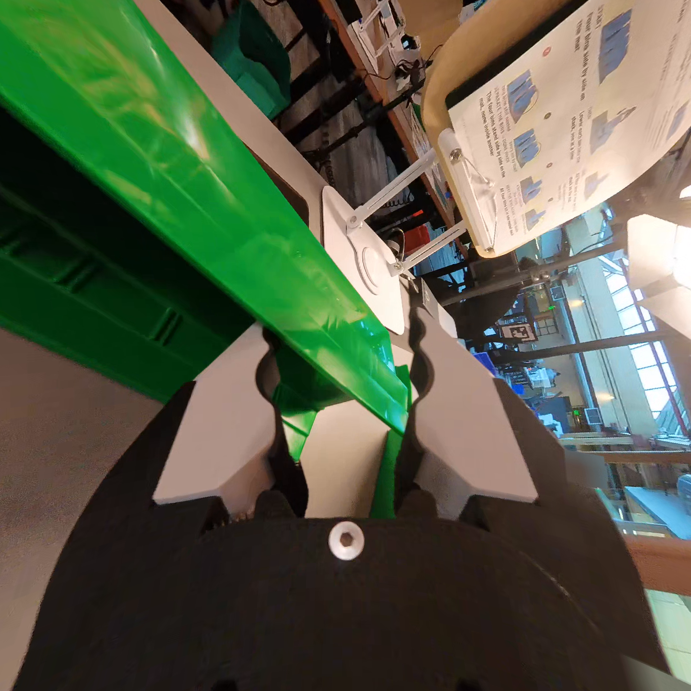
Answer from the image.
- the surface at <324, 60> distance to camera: 118 centimeters
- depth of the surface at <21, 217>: 13 centimeters
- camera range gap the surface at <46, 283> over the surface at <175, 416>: 5 centimeters
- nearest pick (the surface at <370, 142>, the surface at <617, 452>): the surface at <370, 142>
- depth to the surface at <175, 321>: 18 centimeters
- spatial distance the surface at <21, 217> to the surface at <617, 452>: 642 centimeters
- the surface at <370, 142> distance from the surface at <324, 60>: 252 centimeters
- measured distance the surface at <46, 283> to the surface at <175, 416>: 12 centimeters
